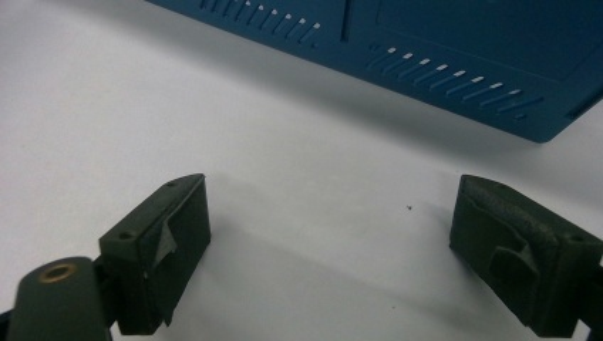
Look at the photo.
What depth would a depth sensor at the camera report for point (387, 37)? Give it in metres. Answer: 0.112
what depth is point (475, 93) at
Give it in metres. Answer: 0.114
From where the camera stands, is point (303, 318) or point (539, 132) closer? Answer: point (303, 318)
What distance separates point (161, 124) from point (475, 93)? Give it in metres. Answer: 0.123
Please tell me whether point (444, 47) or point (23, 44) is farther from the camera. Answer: point (23, 44)
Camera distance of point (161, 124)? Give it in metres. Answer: 0.126
